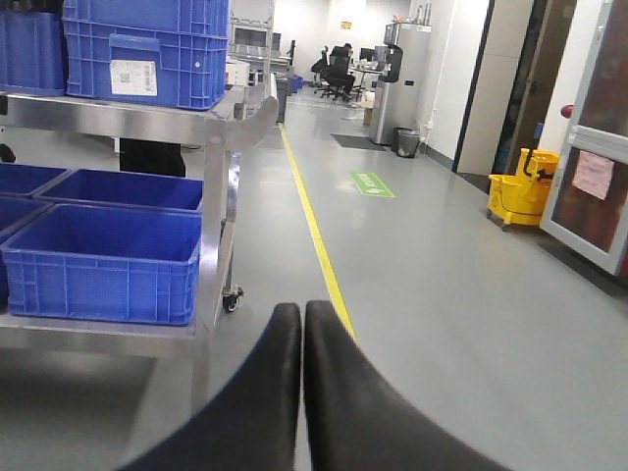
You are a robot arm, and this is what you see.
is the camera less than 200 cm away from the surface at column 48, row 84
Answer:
yes
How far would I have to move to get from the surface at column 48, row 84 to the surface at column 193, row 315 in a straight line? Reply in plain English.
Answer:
It's about 59.8 cm.
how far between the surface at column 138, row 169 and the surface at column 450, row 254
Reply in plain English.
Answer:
roughly 178.2 cm
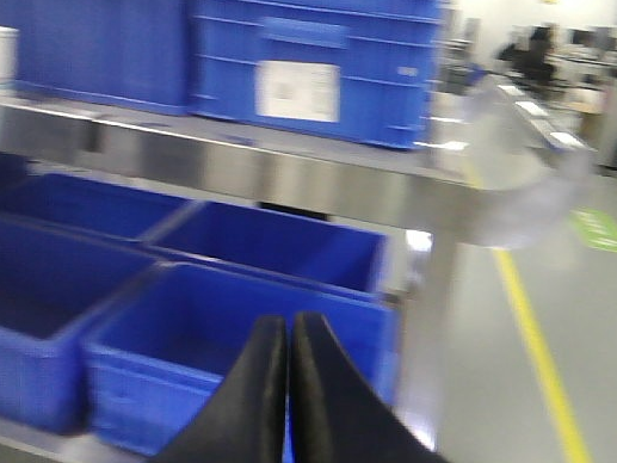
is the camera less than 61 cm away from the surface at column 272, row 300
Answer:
no
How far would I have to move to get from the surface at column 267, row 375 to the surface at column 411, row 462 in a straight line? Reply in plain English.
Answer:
It's about 2.8 cm.
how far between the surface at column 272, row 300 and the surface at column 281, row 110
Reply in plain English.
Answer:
roughly 38.7 cm
